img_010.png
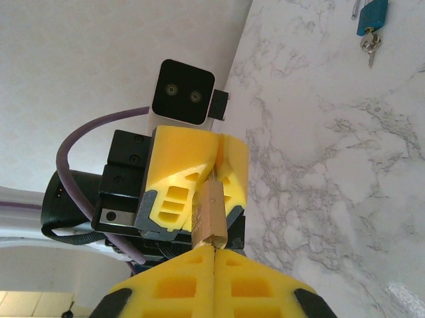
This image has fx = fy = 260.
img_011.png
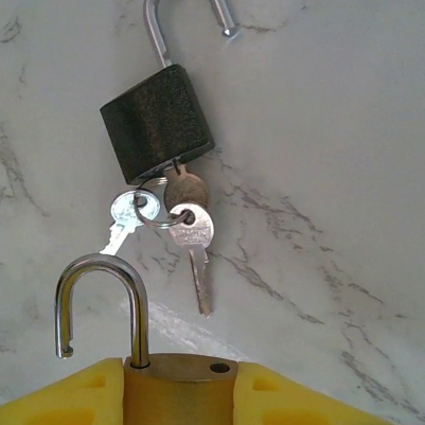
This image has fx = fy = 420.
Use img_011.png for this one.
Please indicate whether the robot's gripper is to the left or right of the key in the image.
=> right
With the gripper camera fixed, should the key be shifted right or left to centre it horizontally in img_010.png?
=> left
